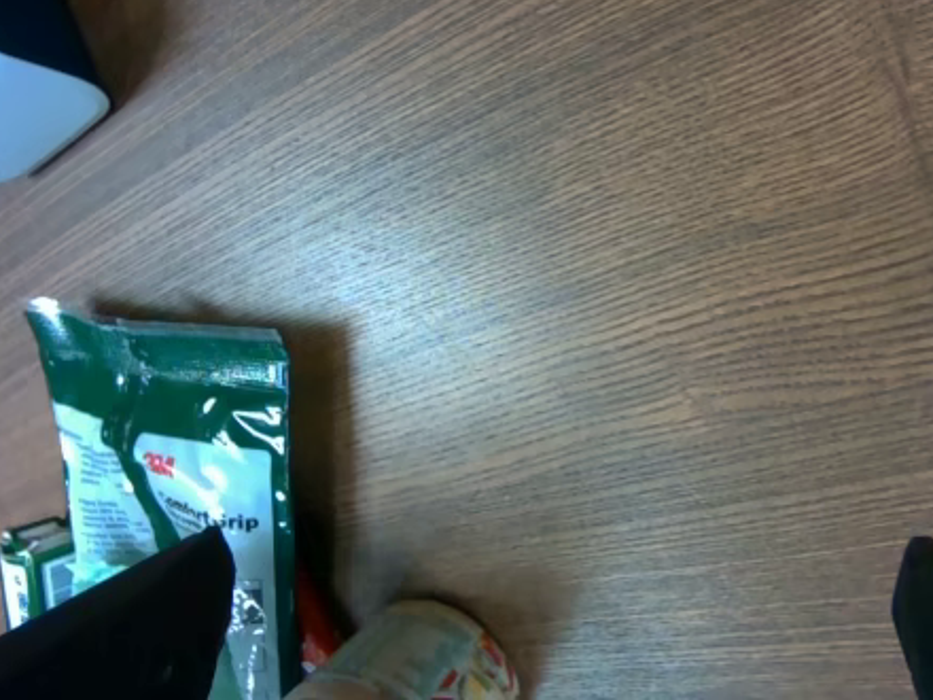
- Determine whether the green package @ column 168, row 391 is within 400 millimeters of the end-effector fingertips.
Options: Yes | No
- Yes
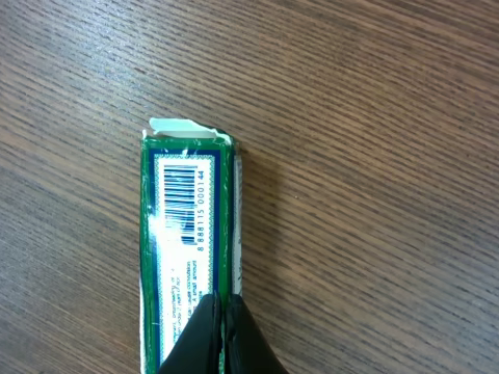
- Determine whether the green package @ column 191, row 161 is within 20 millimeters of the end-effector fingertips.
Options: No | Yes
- No
